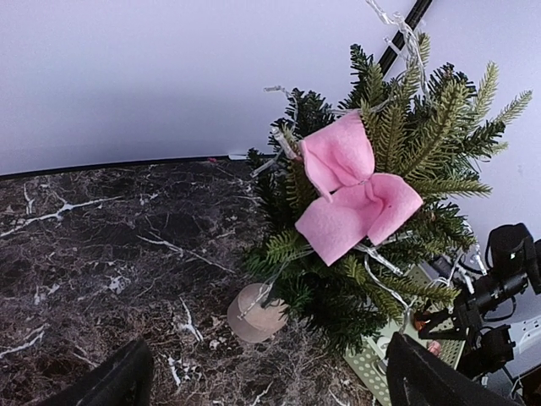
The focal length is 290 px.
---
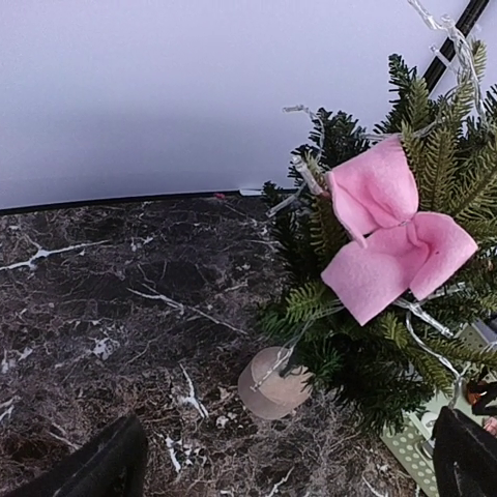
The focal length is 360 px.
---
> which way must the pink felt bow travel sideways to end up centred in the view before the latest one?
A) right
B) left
B)
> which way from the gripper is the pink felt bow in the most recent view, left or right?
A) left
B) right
B)
